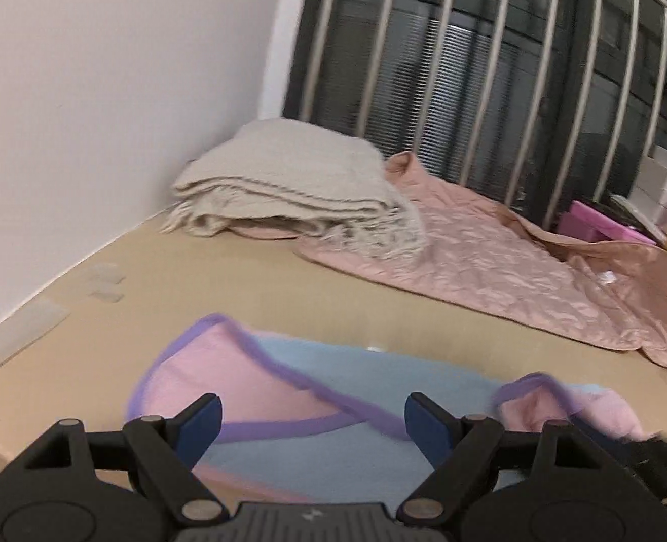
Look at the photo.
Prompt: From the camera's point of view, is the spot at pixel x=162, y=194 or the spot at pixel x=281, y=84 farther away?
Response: the spot at pixel x=281, y=84

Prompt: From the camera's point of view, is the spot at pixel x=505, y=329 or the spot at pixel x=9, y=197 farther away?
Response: the spot at pixel x=505, y=329

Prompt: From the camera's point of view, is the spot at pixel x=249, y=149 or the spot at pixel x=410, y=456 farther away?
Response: the spot at pixel x=249, y=149

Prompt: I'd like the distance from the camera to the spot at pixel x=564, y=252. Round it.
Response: about 71 cm

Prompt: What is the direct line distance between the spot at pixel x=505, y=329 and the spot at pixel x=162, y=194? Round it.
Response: about 48 cm

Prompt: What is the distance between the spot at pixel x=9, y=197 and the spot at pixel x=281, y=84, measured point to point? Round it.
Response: about 81 cm

